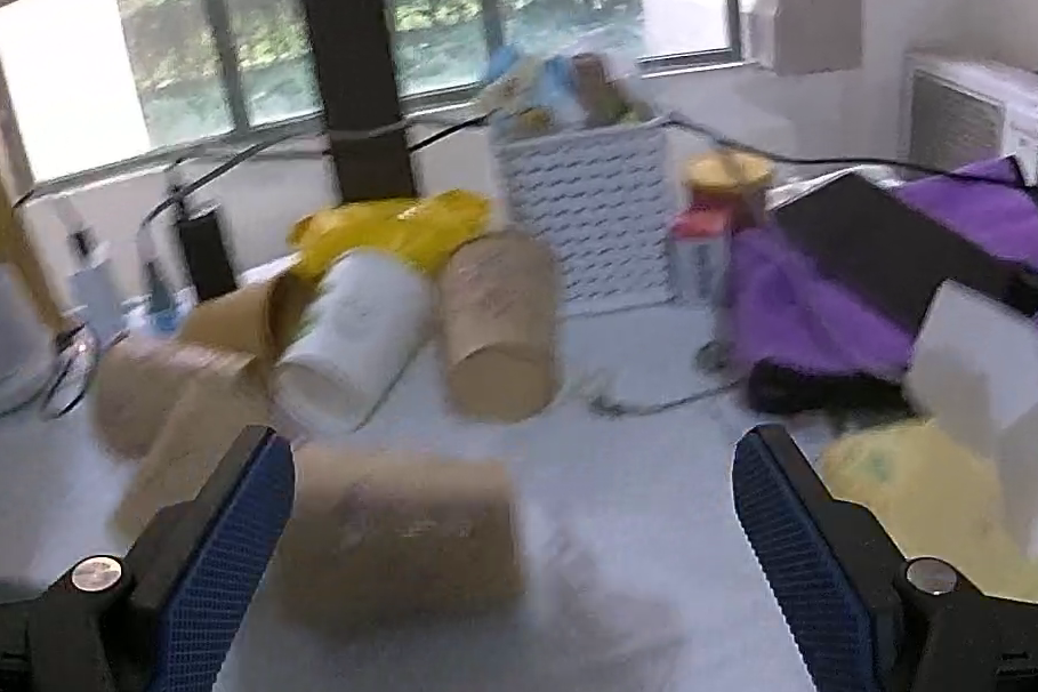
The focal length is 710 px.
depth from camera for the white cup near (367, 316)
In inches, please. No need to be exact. Around 14 in.
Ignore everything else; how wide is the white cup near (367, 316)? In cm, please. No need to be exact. Around 6 cm across.
